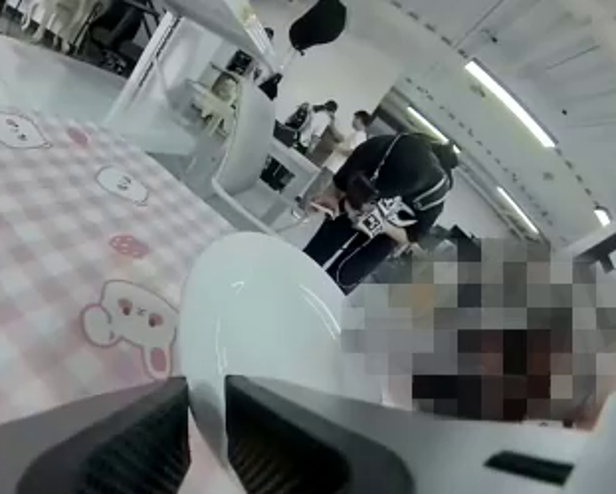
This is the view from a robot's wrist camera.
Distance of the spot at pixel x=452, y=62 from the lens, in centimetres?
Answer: Its depth is about 340.8 centimetres.
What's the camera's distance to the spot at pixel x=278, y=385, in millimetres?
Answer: It's 103 millimetres away.
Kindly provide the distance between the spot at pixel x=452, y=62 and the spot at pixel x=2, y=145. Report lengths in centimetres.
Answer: Straight line: 442.3 centimetres.
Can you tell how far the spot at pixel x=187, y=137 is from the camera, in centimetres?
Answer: 91.6 centimetres or so.
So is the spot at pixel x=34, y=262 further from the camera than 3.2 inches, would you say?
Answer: Yes
